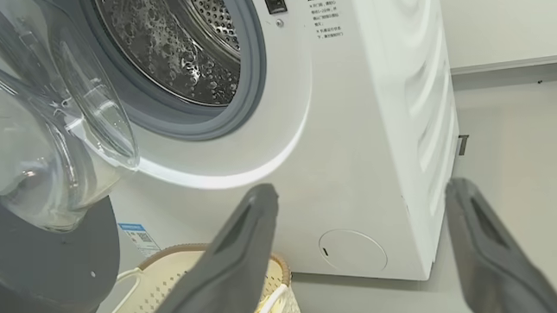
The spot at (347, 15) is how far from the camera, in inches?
Maybe 18 in.
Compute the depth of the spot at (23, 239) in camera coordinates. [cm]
Roughly 41 cm.
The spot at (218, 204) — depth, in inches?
Depth: 29 in.
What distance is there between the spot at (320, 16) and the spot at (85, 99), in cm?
Around 27 cm.
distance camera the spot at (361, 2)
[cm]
About 45 cm from the camera.
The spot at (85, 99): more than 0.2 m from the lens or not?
Yes.
